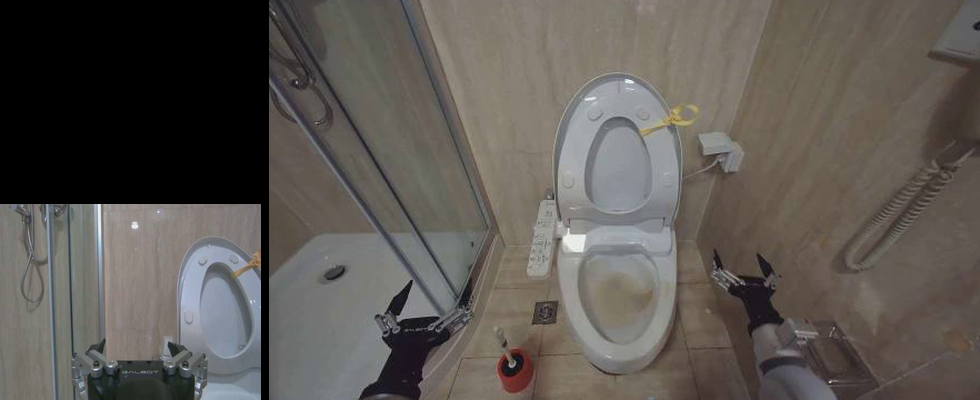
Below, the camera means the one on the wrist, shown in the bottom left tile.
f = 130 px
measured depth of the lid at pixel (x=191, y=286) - 56.1 cm.
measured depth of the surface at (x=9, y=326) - 93.4 cm.
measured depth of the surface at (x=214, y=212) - 83.3 cm.
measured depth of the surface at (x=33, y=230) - 89.5 cm.
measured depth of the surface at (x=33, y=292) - 91.3 cm.
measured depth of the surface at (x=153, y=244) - 85.8 cm.
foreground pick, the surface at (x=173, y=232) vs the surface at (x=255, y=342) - The surface at (x=255, y=342).
